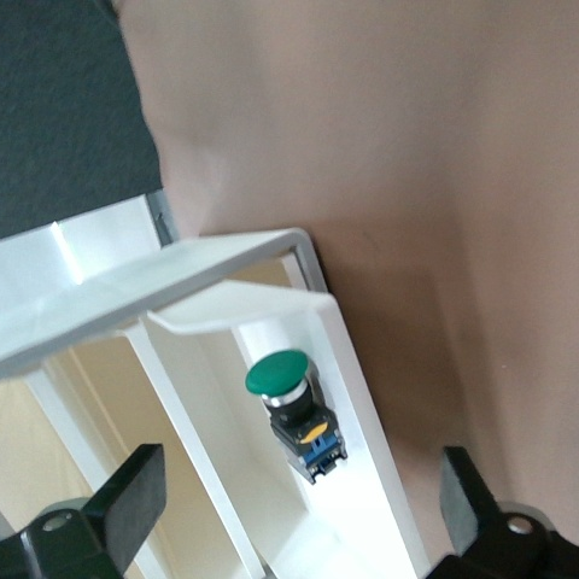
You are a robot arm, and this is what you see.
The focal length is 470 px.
the green button max extent - 3.9 centimetres.
the green button camera distance - 27.0 centimetres.
